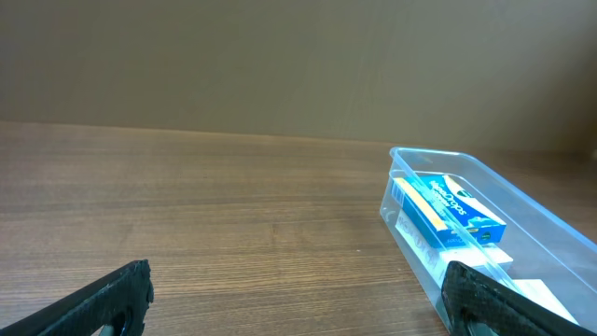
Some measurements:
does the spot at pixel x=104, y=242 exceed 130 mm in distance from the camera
Yes

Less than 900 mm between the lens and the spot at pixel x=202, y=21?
Yes

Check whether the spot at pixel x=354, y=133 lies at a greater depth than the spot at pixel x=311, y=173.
Yes

